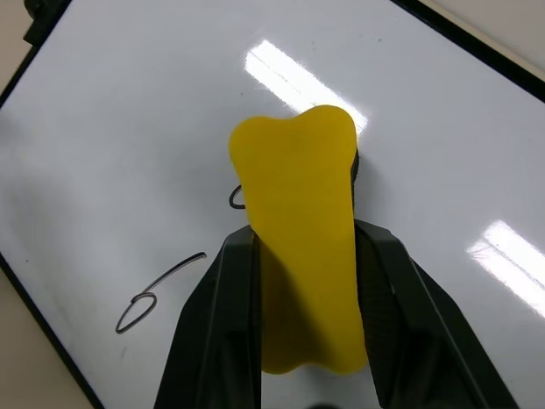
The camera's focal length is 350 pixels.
Query: Which of the two, pixel <368, 356> or pixel <92, 321>, is further from the camera?
Result: Pixel <92, 321> is the farther one.
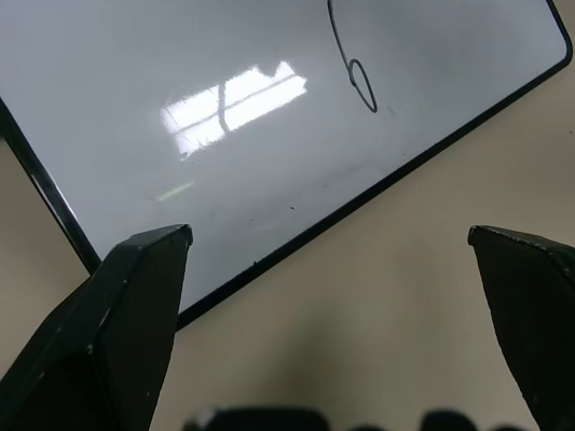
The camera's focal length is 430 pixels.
Query: Which of the two, pixel <98, 330> or pixel <217, 228>, is further from the camera?
Result: Pixel <217, 228> is the farther one.
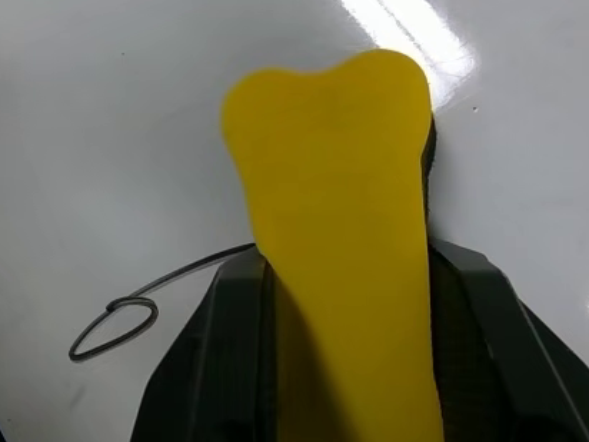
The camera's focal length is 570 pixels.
Query: Which of the two, pixel <110, 236> or pixel <541, 150>, is further from the camera?
Result: Pixel <110, 236> is the farther one.
